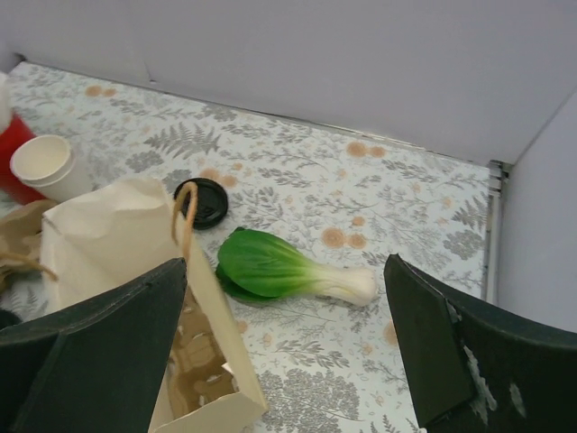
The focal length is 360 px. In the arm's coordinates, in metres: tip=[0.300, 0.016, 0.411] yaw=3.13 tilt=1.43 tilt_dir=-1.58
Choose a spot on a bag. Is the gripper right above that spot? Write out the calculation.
Bag: at (117, 234)
Spot straight below the gripper: (293, 385)
Error right in the image ≈ -0.184 m
Error up in the image ≈ 0.120 m
Image right, in the arm's axes = (cos(yaw), sin(yaw)) = (cos(3.13), sin(3.13)) = (-1.000, 0.012)
Image up, in the arm's axes = (-sin(yaw), cos(yaw)) = (-0.012, -1.000)
Move = error right × image right + error up × image up = -0.184 × (-1.000, 0.012) + 0.120 × (-0.012, -1.000) = (0.183, -0.122) m
New position = tip + move = (0.300, 0.016) + (0.183, -0.122) = (0.483, -0.106) m
Length of the move = √(0.183² + (-0.122)²) = 0.220 m
Lined up (within 0.02 m)? 0.220 ≥ 0.02, so no
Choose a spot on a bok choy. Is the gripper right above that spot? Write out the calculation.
Bok choy: at (288, 271)
Spot straight below the gripper: (293, 385)
Error right in the image ≈ -0.007 m
Error up in the image ≈ 0.144 m
Image right, in the arm's axes = (cos(yaw), sin(yaw)) = (cos(3.13), sin(3.13)) = (-1.000, 0.012)
Image up, in the arm's axes = (-sin(yaw), cos(yaw)) = (-0.012, -1.000)
Move = error right × image right + error up × image up = -0.007 × (-1.000, 0.012) + 0.144 × (-0.012, -1.000) = (0.005, -0.144) m
New position = tip + move = (0.300, 0.016) + (0.005, -0.144) = (0.305, -0.128) m
Length of the move = √(0.005² + (-0.144)²) = 0.144 m
Lined up (within 0.02 m)? 0.144 ≥ 0.02, so no
